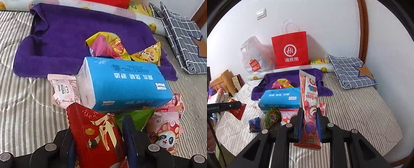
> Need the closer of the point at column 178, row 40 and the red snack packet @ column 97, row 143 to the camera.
The red snack packet @ column 97, row 143 is in front.
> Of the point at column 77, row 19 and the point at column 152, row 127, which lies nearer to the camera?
The point at column 152, row 127 sits closer.
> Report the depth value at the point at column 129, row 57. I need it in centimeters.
33.2 cm or so.
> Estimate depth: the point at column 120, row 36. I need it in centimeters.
Approximately 41.9 cm.
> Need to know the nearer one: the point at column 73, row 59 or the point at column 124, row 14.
It's the point at column 73, row 59.
